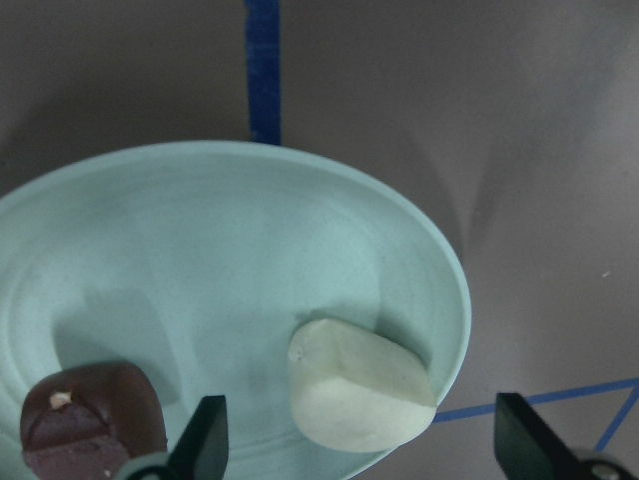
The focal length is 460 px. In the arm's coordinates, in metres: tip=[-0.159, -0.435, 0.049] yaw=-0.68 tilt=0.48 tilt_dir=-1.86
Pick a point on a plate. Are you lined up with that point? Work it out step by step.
Plate: pixel (178, 259)
Going straight down, the gripper lands at: (349, 380)
Gap right in the image ≈ -0.055 m
Gap up in the image ≈ 0.044 m
Image right, in the arm's axes = (cos(yaw), sin(yaw)) = (cos(-0.68), sin(-0.68)) = (0.778, -0.629)
Image up, in the arm's axes = (-sin(yaw), cos(yaw)) = (0.629, 0.778)
Move = gap right × image right + gap up × image up = -0.055 × (0.778, -0.629) + 0.044 × (0.629, 0.778) = (-0.015, 0.069) m
New position = tip + move = (-0.159, -0.435) + (-0.015, 0.069) = (-0.174, -0.366) m
Distance to move = √((-0.015)² + 0.069²) = 0.071 m
Lined up (within 0.02 m)? 0.071 ≥ 0.02, so no
